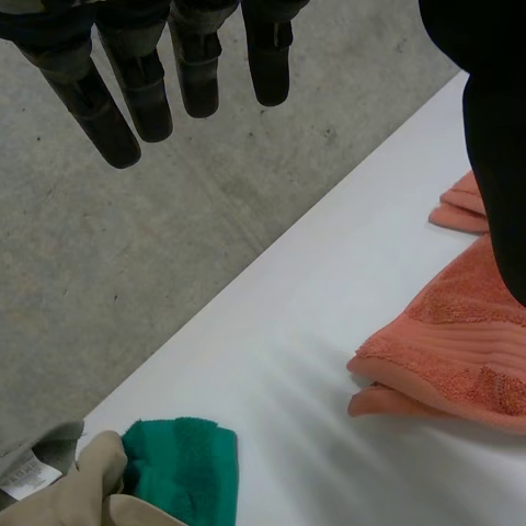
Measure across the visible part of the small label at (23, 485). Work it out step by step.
Actual size ~ 3.6 cm
Edges: (14, 497), (42, 464)
Size in the image = sqrt((42 - 14)**2 + (497 - 464)**2) = 43 px
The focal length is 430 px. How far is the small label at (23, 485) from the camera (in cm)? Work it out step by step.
Depth = focal length * actual size / size in the image = 430 * 3.6 / 43 = 36.0 cm
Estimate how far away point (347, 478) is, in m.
0.270
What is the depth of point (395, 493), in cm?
24.4
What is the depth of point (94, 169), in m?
0.576
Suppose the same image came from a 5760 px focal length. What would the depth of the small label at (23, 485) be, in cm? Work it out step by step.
Depth = focal length * actual size / size in the image = 5760 * 3.6 / 43 = 482.2 cm
